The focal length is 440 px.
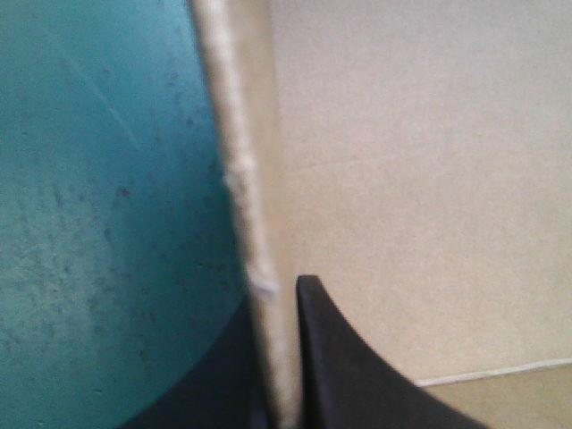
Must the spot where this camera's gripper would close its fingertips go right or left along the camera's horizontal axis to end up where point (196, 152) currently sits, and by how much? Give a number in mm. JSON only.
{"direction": "left", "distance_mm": 38}

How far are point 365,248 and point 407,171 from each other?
0.127 ft

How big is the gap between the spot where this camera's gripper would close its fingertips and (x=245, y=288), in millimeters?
74

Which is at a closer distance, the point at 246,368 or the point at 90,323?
the point at 246,368

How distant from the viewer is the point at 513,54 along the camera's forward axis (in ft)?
0.624

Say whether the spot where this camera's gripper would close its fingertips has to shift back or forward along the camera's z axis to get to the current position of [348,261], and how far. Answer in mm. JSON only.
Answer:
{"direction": "forward", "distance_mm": 74}

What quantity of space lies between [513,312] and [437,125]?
0.094 meters

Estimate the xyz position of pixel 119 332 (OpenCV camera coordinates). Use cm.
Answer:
(-7.2, 6.2, 19.7)

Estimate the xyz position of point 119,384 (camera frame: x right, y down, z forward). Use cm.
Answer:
(-7.3, 8.7, 20.1)

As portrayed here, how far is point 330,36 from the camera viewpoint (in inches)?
7.17

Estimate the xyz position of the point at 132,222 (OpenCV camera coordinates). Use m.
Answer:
(-0.064, 0.013, 0.191)

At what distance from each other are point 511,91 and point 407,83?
0.046m

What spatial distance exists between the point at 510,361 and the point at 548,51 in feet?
0.460

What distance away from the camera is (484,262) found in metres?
0.201

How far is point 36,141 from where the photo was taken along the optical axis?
0.184 meters

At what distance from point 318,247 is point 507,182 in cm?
8.8

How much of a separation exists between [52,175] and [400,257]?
15.3 centimetres

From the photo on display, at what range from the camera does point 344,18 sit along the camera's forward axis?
18.1 cm

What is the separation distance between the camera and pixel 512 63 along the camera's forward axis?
7.50 inches

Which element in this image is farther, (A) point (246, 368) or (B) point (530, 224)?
(B) point (530, 224)

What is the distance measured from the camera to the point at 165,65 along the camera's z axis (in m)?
0.183

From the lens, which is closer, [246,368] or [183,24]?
[246,368]

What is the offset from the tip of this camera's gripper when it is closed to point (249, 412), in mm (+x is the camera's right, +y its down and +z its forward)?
(-6, -1, -58)

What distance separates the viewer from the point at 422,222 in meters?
0.197

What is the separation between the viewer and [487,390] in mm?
207
